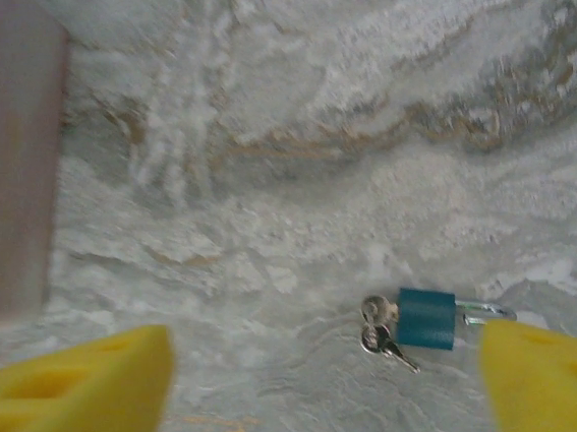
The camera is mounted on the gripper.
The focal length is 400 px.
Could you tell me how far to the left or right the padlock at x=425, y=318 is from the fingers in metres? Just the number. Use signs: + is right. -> 0.044
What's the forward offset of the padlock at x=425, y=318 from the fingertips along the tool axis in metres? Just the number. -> 0.062
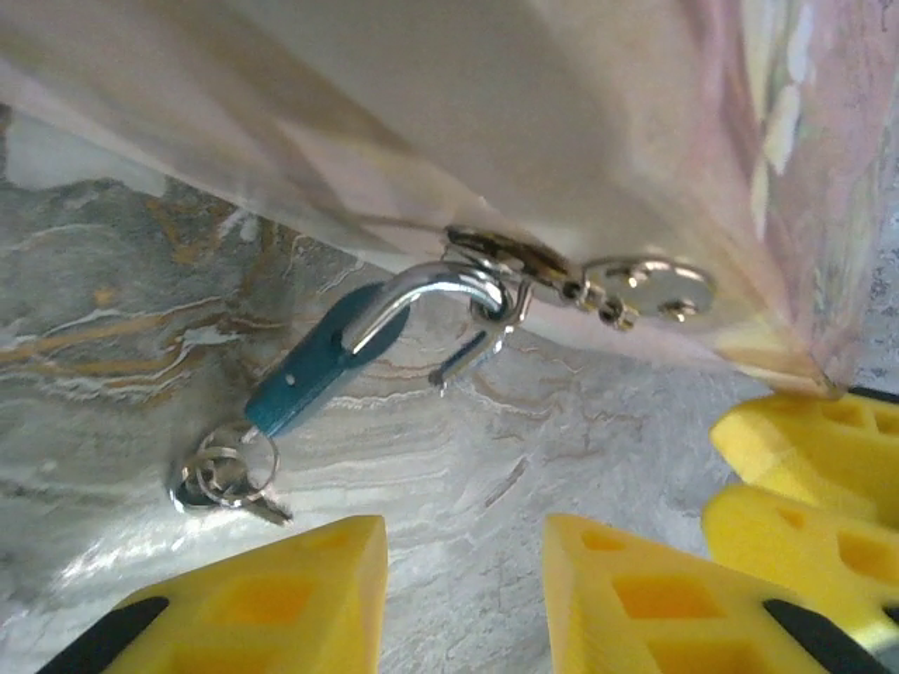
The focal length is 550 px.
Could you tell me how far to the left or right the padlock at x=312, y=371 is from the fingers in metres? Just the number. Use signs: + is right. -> -0.026
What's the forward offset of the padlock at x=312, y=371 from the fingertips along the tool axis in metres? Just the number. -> 0.012
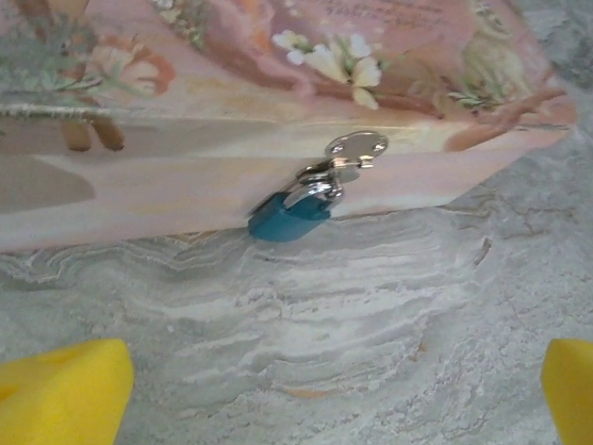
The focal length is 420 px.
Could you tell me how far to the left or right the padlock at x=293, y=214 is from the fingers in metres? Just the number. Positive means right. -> -0.016
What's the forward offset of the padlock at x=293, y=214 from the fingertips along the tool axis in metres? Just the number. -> 0.072
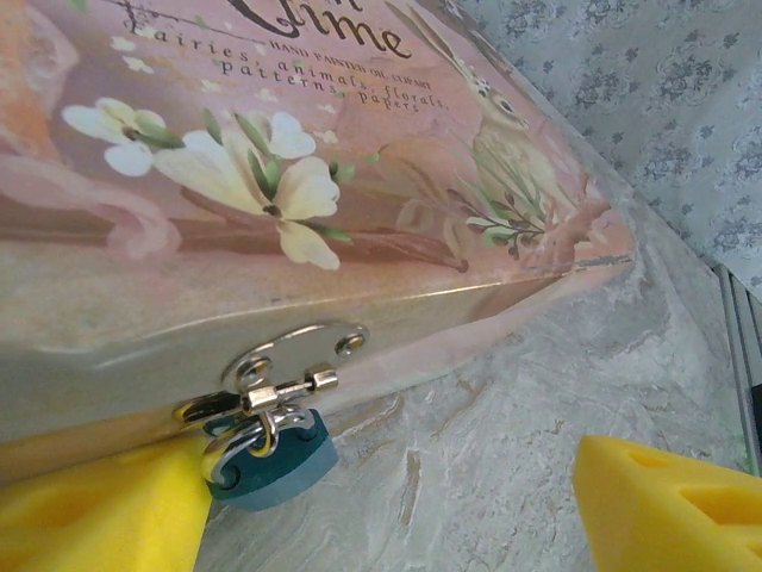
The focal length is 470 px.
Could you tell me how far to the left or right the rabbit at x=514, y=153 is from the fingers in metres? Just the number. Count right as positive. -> 0.032
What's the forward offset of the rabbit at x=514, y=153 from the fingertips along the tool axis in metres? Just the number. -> 0.057
